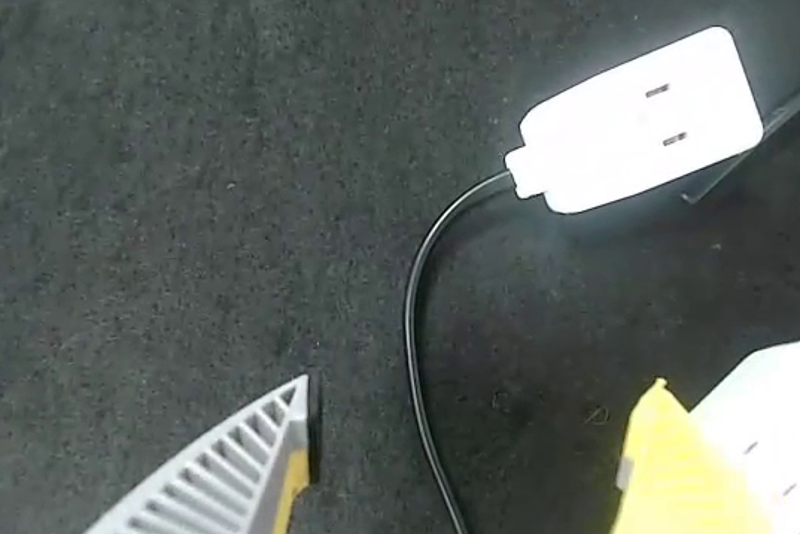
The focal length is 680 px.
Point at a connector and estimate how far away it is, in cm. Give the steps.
Location: (669, 114)
Edges: (607, 72), (653, 187)
Apparent span = √((653 - 607)² + (187 - 72)²) = 124 px
Actual span ≈ 2.9 cm
Depth = focal length · actual span / apparent span = 680 · 2.9 / 124 = 15.9 cm
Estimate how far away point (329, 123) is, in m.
0.180
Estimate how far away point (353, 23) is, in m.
0.184
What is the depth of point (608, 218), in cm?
17.6
